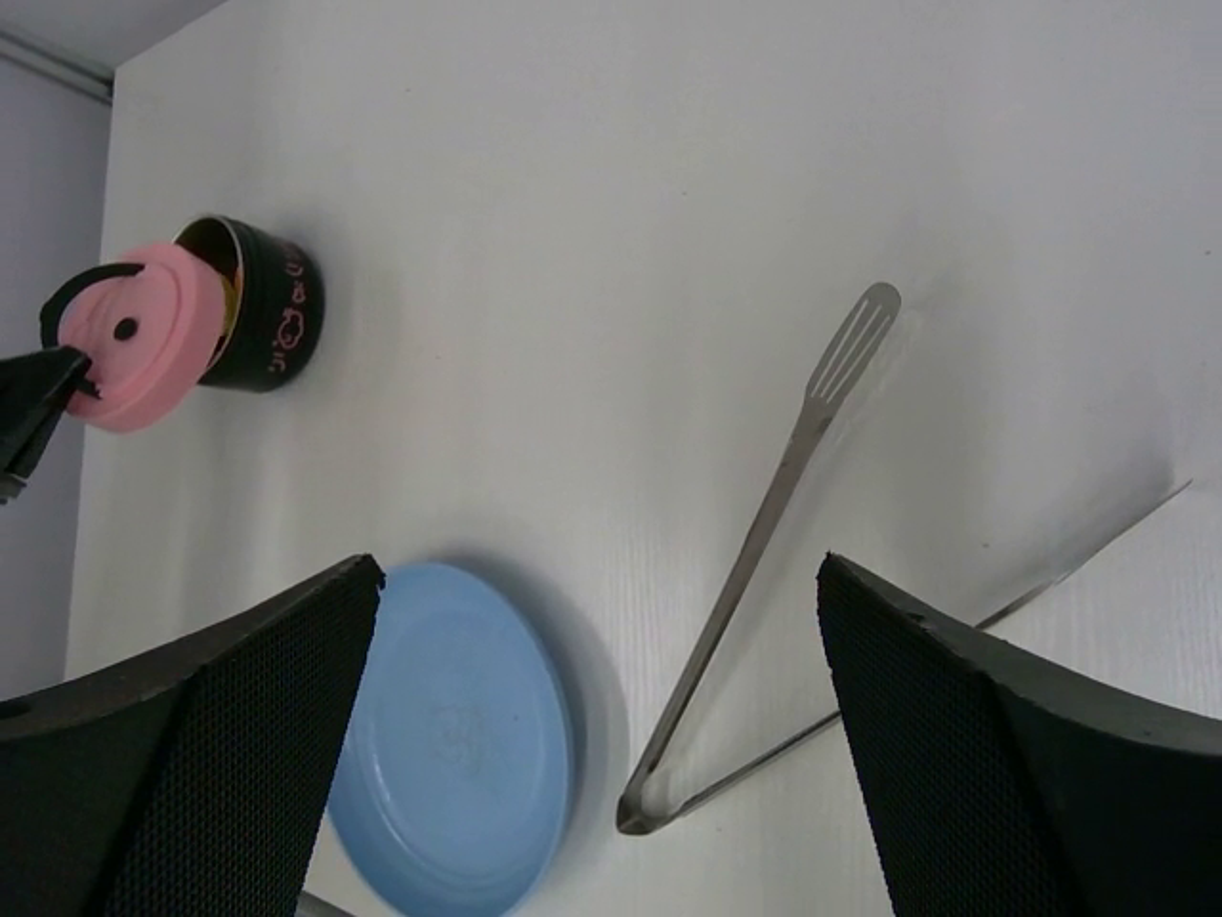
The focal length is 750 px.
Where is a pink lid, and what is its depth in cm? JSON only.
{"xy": [149, 325], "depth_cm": 44.2}
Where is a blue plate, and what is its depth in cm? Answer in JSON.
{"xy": [447, 807], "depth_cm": 43.0}
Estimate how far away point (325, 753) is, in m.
0.126
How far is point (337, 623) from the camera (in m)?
0.131
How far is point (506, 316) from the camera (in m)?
0.442
